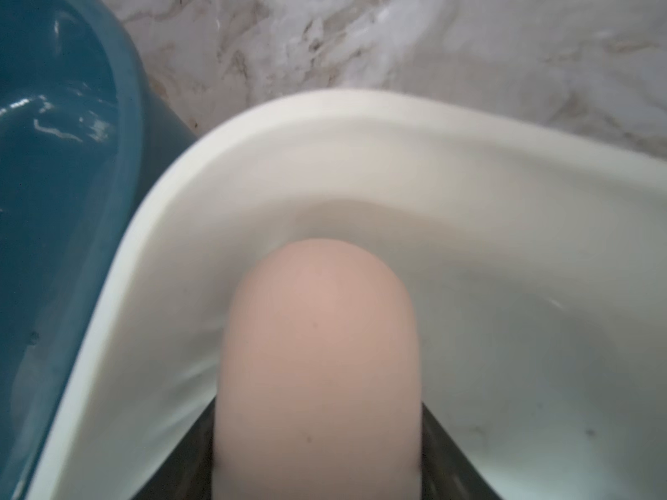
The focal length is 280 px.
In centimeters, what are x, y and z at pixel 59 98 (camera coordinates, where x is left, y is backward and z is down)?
(13.1, -12.5, -6.8)

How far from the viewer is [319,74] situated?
4.94 inches

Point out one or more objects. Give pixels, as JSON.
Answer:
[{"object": "pale pink mouse", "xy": [320, 354]}]

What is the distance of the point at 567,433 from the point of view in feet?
0.339

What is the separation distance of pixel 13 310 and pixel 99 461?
4.61 inches

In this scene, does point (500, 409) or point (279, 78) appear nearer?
point (500, 409)

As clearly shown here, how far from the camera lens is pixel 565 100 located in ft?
0.382

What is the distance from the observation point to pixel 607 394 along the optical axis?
101 millimetres

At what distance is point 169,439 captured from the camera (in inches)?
2.78

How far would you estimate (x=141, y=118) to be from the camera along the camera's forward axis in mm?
58

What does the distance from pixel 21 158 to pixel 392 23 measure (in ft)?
0.612

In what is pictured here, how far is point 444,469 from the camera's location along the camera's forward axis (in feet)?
0.234

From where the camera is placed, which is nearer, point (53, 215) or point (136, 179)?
point (136, 179)

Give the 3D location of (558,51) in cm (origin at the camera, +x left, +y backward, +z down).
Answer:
(-9.0, -11.8, -7.4)

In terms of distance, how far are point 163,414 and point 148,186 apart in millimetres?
60

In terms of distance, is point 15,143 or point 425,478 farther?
point 15,143

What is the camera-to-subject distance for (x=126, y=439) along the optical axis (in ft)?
0.221

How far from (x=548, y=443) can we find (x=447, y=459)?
58 millimetres
